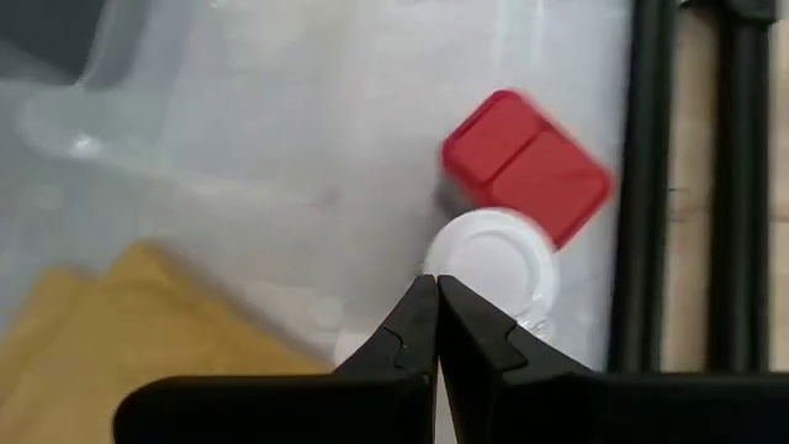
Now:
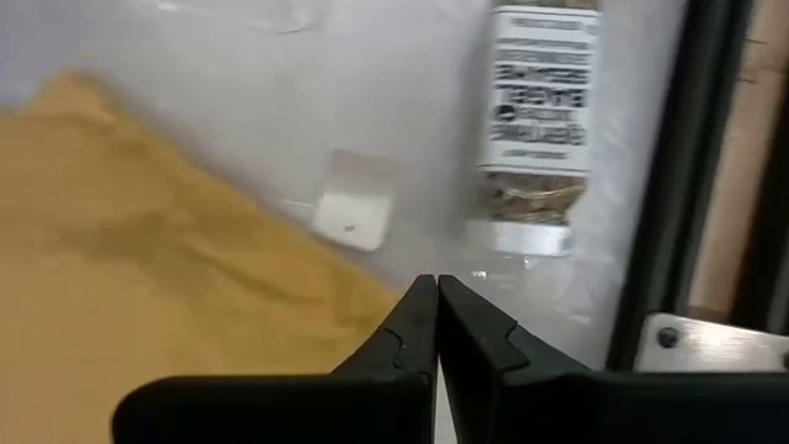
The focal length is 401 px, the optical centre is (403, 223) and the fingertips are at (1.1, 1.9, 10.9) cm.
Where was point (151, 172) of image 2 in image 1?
[200, 324]
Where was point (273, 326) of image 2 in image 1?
out of view
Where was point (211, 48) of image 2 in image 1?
[251, 220]
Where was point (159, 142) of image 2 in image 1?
[209, 300]
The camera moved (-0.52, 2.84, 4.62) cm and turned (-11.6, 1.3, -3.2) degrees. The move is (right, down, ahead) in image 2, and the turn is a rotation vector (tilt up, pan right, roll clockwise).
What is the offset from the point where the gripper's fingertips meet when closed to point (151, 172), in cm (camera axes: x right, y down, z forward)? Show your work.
In image 1: (200, 324)
Lens distortion: small
Without the rotation = (200, 324) rotated by (11.6, -1.3, 3.2) degrees = (191, 230)
Parallax in y = 230 - 172 = 58 px
Pixels from centre = 230 - 223 = 7 px
Depth = (focal length * move down - pixels from centre * move ahead) / parallax = (401 * 2.84 - 7 * 4.62) / 58 = (1138.84 - 32.34) / 58 = 1106.5 / 58 = 19.1 cm
Right of the camera ~ -12.2 cm
Down from the camera ~ -2.5 cm
From the fingertips = (right, down, depth) - fingertips = (-12.2, -2.5, 19.1) - (1.1, 1.9, 10.9) = (-13.3, -4.4, 8.2) cm
Between the fingers? no
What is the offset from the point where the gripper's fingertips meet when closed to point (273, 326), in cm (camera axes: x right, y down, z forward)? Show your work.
In image 1: out of view, so can't triangulate
Depth by eye ~ 19.0 cm
Right of the camera = (x - centre x) * depth / focal length = (273 - 403) * 19.0 / 401 = -6.2 cm
Down from the camera = (y - centre y) * depth / focal length = (326 - 223) * 19.0 / 401 = 4.9 cm
From the fingertips = (right, down, depth) - fingertips = (-6.2, 4.9, 19.0) - (1.1, 1.9, 10.9) = (-7.3, 3.0, 8.1) cm
Between the fingers? no
